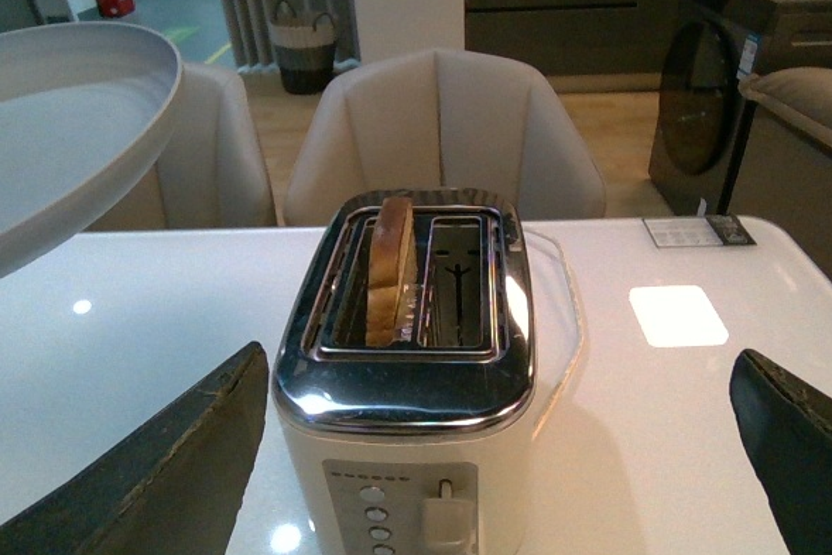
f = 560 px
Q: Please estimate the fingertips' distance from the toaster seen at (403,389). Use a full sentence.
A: The distance separating the toaster seen at (403,389) from the fingertips is 20.8cm.
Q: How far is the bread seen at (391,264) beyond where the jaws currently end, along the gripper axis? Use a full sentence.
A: For the fingertips to be even with the bread seen at (391,264), the arm must advance 21.5cm.
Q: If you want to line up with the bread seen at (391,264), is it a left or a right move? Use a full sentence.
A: With respect to the fingers, the bread seen at (391,264) is located on the left.
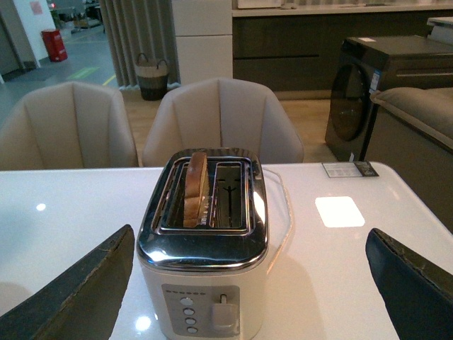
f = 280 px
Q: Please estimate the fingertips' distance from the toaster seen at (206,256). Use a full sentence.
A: The distance separating the toaster seen at (206,256) from the fingertips is 20.1cm.
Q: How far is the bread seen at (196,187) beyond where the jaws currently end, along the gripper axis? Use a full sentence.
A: For the fingertips to be even with the bread seen at (196,187), the arm must advance 21.4cm.
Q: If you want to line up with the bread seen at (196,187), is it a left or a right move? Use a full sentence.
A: With respect to the fingers, the bread seen at (196,187) is located on the left.
